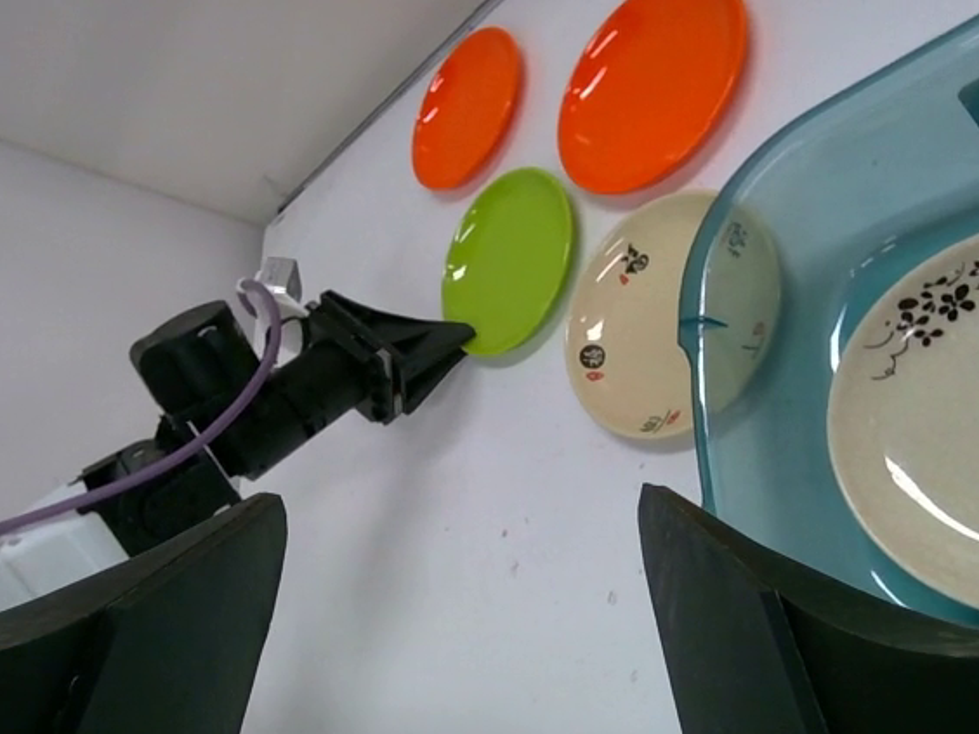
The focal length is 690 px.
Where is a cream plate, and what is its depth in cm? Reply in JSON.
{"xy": [931, 422], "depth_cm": 27.1}
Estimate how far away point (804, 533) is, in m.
0.336
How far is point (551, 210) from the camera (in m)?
0.511
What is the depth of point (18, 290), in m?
0.839
